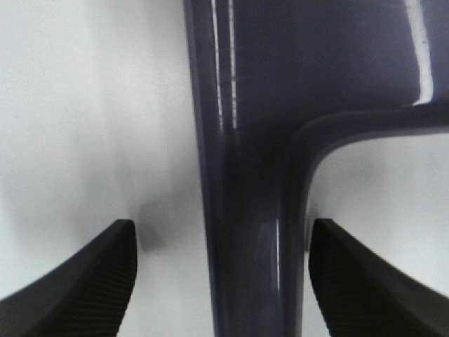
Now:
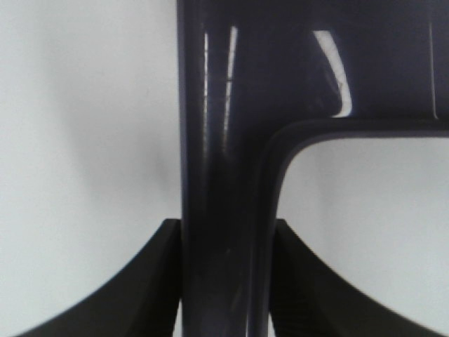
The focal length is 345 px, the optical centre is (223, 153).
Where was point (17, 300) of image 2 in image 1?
out of view
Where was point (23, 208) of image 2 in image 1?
out of view
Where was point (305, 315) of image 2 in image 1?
on the gripper
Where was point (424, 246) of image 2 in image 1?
hidden
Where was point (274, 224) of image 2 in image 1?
on the gripper
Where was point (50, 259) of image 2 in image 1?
out of view
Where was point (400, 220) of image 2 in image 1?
hidden
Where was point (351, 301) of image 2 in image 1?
on the gripper
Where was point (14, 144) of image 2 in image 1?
out of view
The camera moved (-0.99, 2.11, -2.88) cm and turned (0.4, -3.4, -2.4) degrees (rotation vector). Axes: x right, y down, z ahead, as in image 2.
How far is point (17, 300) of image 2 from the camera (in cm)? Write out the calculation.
Same point in image 1: out of view, so can't triangulate
Depth ≈ 20.2 cm
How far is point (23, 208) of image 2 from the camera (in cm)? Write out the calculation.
Same point in image 1: out of view, so can't triangulate
Depth ≈ 18.2 cm
